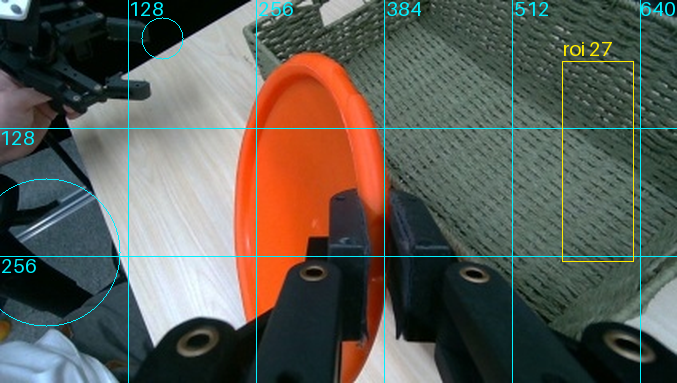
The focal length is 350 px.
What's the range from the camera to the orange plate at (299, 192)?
The depth of the orange plate at (299, 192) is 211 millimeters.

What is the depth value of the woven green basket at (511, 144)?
Judging by eye, the woven green basket at (511, 144) is 373 millimeters from the camera.

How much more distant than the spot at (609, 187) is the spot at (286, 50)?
Along the optical axis, the spot at (286, 50) is offset behind the spot at (609, 187) by 60 millimeters.

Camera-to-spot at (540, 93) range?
The estimated depth of the spot at (540, 93) from the camera is 396 millimeters.

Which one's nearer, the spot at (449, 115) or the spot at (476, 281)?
The spot at (449, 115) and the spot at (476, 281) differ in depth, and the closer of them is the spot at (476, 281).

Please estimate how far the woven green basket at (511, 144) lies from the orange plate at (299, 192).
As the crow flies, the woven green basket at (511, 144) to the orange plate at (299, 192) is 271 millimeters.

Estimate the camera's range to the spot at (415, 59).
The depth at the spot at (415, 59) is 451 millimeters.

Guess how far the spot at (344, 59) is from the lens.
The spot at (344, 59) is at a depth of 458 millimeters.

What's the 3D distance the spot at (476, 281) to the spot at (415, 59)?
Measured in 3D, the distance from the spot at (476, 281) to the spot at (415, 59) is 435 millimeters.

